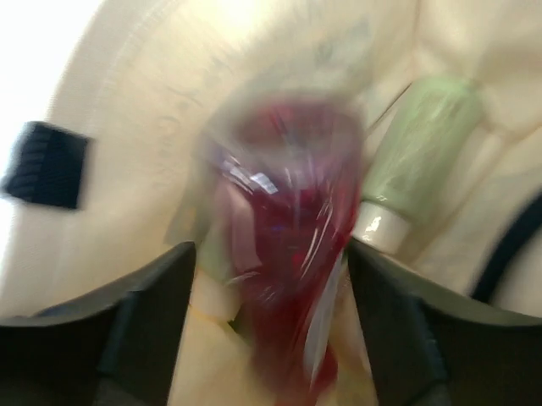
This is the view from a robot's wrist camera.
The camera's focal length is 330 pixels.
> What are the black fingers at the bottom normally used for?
They are used to grip and hold objects.
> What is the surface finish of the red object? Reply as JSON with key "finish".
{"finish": "shiny"}
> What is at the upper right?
a small bottle or tube
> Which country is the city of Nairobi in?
Kenya
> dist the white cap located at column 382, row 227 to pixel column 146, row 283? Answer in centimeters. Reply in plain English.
Just about 23.9 cm.
